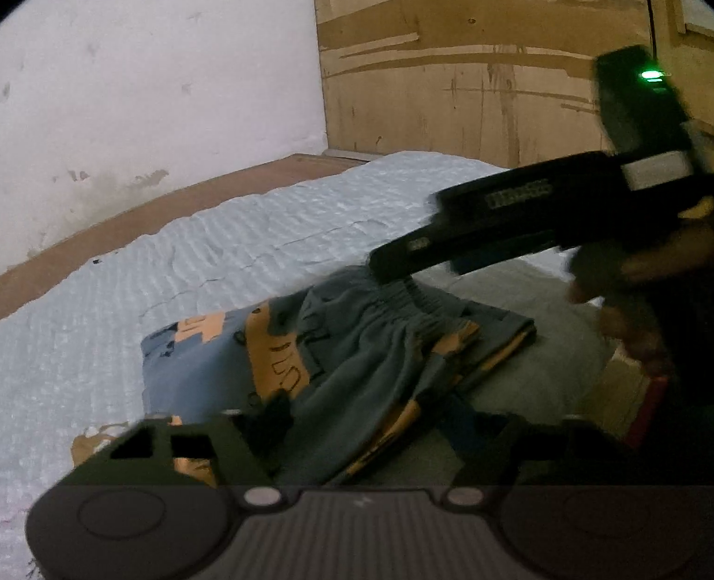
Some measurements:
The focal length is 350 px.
Please tell me the depth of the surface at 209,141 as seen from the camera. In inches, please. A rough figure will do. Answer in JSON. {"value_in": 49}
What distance separates the surface at 462,53 from the camera in inches? A rough figure will do. Answer in JSON. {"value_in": 31}
Who's closer to the camera, the surface at 101,205 or the surface at 294,91? Answer in JSON. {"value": "surface at 101,205"}
Out of the surface at 149,469 and the surface at 184,116, which one is the farther away? Answer in JSON. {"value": "surface at 184,116"}
Tell me if the surface at 103,206 is nearer to the camera than 100 inches. Answer in JSON. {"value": true}
